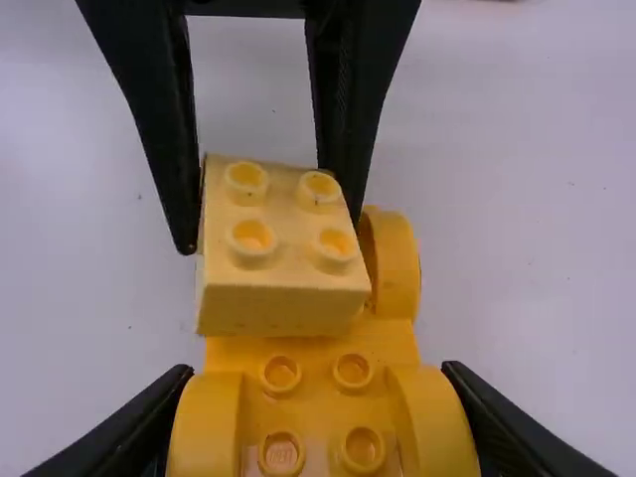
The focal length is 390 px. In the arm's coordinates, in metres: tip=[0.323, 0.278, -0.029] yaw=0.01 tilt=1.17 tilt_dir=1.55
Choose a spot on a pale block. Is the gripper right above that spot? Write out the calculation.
Pale block: pixel (282, 248)
Spot straight below the gripper: (322, 386)
Offset right in the image ≈ -0.011 m
Offset up in the image ≈ 0.014 m
Image right, in the arm's axes = (cos(yaw), sin(yaw)) = (cos(0.01), sin(0.01)) = (1.000, 0.010)
Image up, in the arm's axes = (-sin(yaw), cos(yaw)) = (-0.010, 1.000)
Move = offset right × image right + offset up × image up = -0.011 × (1.000, 0.010) + 0.014 × (-0.010, 1.000) = (-0.011, 0.014) m
New position = tip + move = (0.323, 0.278) + (-0.011, 0.014) = (0.312, 0.292) m
Distance to move = √((-0.011)² + 0.014²) = 0.018 m
Lined up (within 0.02 m)? 0.018 < 0.02, so yes
